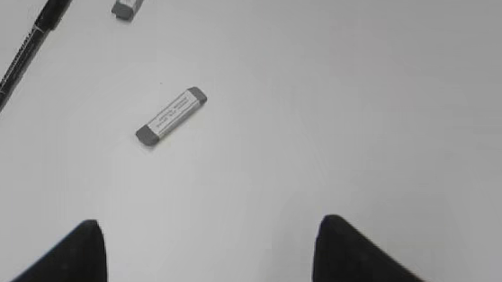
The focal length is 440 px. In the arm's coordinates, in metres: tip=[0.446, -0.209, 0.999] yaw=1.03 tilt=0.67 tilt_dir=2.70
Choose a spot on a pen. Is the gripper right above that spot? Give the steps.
Pen: pixel (25, 50)
Where the gripper would land: (229, 262)
Error right in the picture ~ -0.166 m
Error up in the picture ~ 0.174 m
Picture right, in the arm's axes = (cos(yaw), sin(yaw)) = (cos(1.03), sin(1.03)) = (0.515, 0.857)
Picture up, in the arm's axes = (-sin(yaw), cos(yaw)) = (-0.857, 0.515)
Move = error right * picture right + error up * picture up = -0.166 * (0.515, 0.857) + 0.174 * (-0.857, 0.515) = (-0.235, -0.053) m
Goal = tip + move = (0.446, -0.209) + (-0.235, -0.053) = (0.211, -0.262) m
Length of the move = sqrt((-0.235)**2 + (-0.053)**2) = 0.241 m
Lined up (within 0.02 m)? 0.241 >= 0.02, so no
